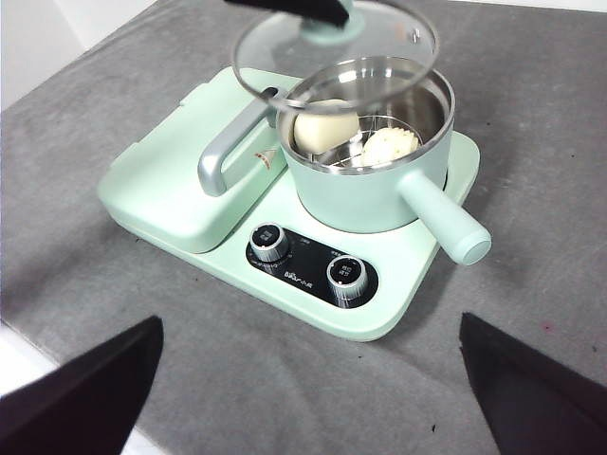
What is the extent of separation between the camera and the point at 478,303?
39.4cm

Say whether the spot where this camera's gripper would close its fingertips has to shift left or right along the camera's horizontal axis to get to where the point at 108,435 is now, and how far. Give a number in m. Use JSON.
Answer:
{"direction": "left", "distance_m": 0.046}

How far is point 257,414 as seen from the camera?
367 millimetres

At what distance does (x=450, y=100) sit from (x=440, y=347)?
21.2 cm

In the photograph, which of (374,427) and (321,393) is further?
(321,393)

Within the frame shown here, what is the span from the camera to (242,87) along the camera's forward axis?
0.519 meters

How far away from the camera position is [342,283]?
351 mm

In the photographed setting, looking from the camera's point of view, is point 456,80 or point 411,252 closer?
point 411,252

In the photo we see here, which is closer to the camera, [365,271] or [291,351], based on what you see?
[365,271]

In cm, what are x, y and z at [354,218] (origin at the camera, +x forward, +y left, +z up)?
(38.3, -3.9, 0.7)

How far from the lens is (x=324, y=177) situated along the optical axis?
1.159 feet

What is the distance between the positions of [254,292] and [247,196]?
99 mm

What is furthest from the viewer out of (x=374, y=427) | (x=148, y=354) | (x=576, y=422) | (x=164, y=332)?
(x=164, y=332)

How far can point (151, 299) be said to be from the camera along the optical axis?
0.461 m

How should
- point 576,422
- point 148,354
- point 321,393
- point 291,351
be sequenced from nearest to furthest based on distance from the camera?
point 576,422
point 148,354
point 321,393
point 291,351

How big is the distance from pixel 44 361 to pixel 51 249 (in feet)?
0.505

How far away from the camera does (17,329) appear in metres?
0.469

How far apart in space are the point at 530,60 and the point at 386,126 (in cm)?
32.8

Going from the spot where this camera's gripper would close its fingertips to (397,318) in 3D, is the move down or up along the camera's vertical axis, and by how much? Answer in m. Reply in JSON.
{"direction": "down", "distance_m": 0.046}

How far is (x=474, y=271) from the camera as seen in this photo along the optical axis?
41.5 cm

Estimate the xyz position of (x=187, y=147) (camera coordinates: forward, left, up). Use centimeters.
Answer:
(46.7, 13.5, 8.6)

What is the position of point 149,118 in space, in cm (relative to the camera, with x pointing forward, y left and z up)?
(67.6, 25.5, 16.9)

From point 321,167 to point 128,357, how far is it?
0.858 feet

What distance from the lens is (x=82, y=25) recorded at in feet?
4.522

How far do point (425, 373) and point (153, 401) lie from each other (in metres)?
0.245

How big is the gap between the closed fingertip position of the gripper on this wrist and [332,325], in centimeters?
23.2

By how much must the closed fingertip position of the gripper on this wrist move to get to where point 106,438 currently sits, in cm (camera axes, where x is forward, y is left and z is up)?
(-2.8, 4.6, -1.8)
